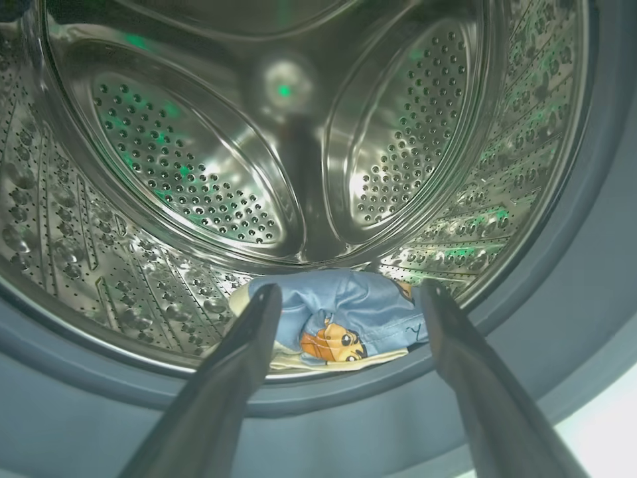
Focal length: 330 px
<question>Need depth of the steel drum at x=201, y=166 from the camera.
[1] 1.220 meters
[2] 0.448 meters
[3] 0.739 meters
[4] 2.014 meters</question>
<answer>[2]</answer>
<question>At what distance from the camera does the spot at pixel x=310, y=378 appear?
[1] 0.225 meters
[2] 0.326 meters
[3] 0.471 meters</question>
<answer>[1]</answer>
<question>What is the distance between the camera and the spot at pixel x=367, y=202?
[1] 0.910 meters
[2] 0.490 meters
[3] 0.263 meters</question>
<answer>[2]</answer>
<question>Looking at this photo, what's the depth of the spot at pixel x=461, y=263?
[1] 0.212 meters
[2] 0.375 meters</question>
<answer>[2]</answer>
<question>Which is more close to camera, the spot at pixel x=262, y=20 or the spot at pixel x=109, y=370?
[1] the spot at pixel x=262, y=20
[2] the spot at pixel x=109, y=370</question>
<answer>[2]</answer>
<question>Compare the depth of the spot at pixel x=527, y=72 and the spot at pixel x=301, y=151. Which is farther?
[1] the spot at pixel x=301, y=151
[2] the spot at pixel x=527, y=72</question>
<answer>[1]</answer>
